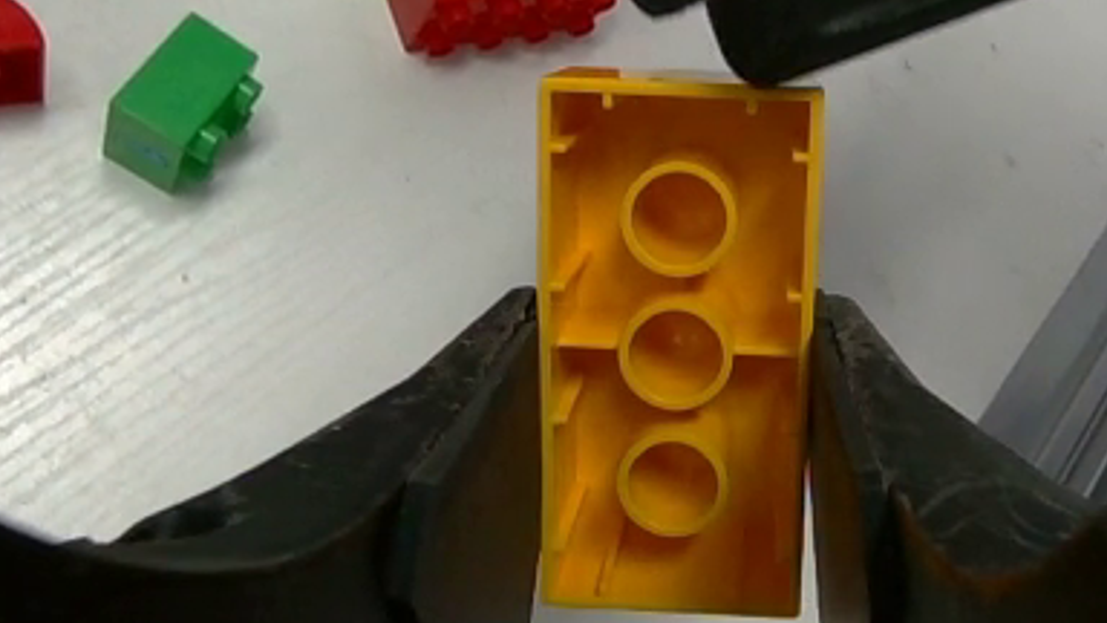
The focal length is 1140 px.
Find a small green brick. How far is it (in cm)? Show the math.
Pixel: (188, 96)
Endpoints: (135, 171), (232, 41)
Span in the image = sqrt((232 - 135)^2 + (171 - 41)^2) = 162 px
Physical span: about 4.0 cm
Depth = focal length * physical span / span in the image = 1140 * 4.0 / 162 = 28.1 cm
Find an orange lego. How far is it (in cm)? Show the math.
Pixel: (676, 183)
Endpoints: (661, 607), (683, 83)
Span in the image = sqrt((683 - 661)^2 + (607 - 83)^2) = 524 px
Physical span: about 6.0 cm
Depth = focal length * physical span / span in the image = 1140 * 6.0 / 524 = 13.1 cm
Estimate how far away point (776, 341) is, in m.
0.129
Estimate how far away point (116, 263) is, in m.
0.276
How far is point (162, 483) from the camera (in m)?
0.264
